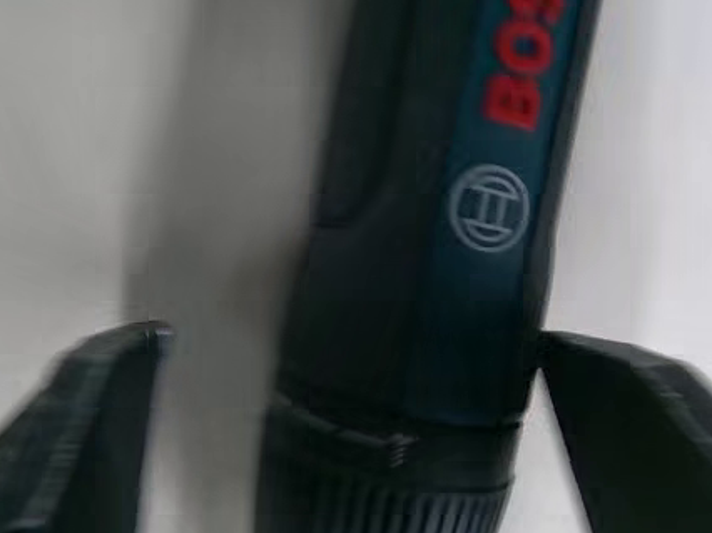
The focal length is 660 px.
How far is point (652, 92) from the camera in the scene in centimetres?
11.5

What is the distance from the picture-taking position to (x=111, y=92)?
9.8 cm

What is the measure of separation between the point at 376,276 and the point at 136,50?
5.1cm

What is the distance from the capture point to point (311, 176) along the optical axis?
107 mm

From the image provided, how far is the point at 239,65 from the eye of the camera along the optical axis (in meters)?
0.103

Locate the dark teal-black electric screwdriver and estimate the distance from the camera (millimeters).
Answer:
(445, 241), 89 millimeters

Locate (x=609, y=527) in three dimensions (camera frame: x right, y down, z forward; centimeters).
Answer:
(3.4, 3.5, 8.9)

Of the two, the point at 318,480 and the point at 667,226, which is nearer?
the point at 318,480

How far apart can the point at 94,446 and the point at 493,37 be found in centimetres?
7.2

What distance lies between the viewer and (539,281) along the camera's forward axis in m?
0.096

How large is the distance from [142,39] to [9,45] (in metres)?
0.020

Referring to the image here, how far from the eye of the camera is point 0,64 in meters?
0.093

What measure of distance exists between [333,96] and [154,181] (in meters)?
0.032

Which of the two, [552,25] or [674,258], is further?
[674,258]

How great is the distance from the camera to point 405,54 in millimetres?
92

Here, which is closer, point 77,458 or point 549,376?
point 77,458

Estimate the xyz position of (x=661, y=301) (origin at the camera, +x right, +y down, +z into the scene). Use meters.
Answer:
(0.055, 0.006, 0.120)

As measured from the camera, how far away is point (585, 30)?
0.095 m
